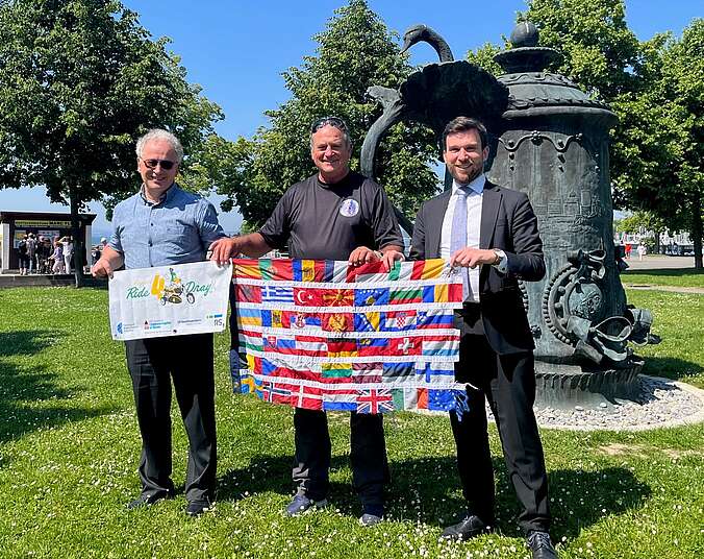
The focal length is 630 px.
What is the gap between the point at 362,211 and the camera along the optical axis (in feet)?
12.9

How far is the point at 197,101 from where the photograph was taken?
4200 cm

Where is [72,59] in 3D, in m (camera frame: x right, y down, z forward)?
(-10.33, -8.10, 23.30)

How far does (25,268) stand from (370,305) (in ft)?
101

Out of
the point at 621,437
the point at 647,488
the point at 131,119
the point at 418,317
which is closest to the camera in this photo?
the point at 418,317

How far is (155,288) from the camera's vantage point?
4.17m

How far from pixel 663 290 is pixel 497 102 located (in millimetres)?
18460

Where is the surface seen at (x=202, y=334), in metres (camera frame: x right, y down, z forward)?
(-1.03, 0.38, 4.34)

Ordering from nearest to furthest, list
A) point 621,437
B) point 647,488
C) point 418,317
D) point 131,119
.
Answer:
point 418,317, point 647,488, point 621,437, point 131,119

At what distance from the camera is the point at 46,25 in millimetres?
24422

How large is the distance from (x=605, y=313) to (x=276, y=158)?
28572 millimetres

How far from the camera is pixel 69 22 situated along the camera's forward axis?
959 inches

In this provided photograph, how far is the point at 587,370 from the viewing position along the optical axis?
22.8 ft

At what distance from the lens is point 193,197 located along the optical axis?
13.8 ft

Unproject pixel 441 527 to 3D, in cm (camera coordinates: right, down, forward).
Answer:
(57, 159, 406)

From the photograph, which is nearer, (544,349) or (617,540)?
(617,540)

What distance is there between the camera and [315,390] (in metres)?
4.05

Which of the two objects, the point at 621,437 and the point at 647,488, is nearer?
the point at 647,488

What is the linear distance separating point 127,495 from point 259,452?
1315mm

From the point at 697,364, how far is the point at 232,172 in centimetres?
3286

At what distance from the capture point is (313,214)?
13.1ft

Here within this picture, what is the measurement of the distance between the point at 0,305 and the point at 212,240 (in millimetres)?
17071

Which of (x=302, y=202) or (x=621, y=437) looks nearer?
(x=302, y=202)
